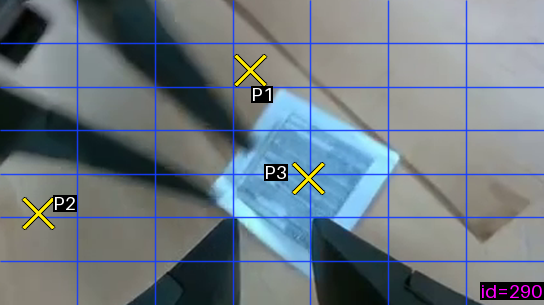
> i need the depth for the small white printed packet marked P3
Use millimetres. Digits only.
146
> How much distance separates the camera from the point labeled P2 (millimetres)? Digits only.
183
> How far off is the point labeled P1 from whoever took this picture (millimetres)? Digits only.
167
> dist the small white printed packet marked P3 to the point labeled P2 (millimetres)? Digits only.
125
